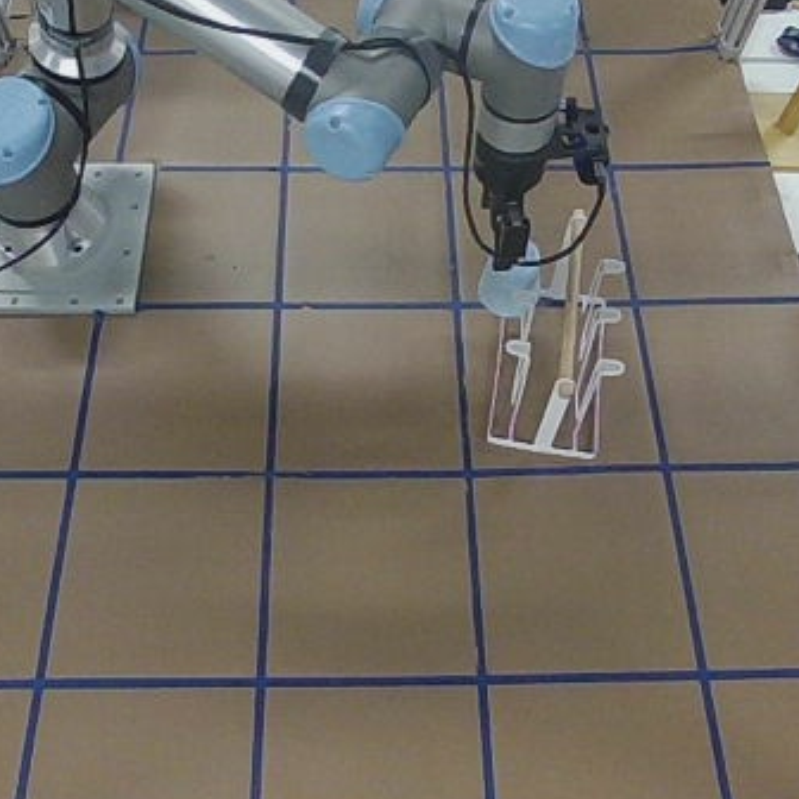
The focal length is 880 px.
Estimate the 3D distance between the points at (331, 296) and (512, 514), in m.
0.377
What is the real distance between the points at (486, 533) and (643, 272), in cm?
43.8
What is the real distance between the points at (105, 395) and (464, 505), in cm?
47.1
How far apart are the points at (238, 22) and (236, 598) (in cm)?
61.4
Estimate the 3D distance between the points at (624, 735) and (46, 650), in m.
0.625
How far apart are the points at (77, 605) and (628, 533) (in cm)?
63.6
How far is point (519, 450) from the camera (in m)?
1.074
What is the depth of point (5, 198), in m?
1.079
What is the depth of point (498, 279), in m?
1.034
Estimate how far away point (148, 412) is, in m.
1.105
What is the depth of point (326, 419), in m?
1.097
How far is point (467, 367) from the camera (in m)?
1.135
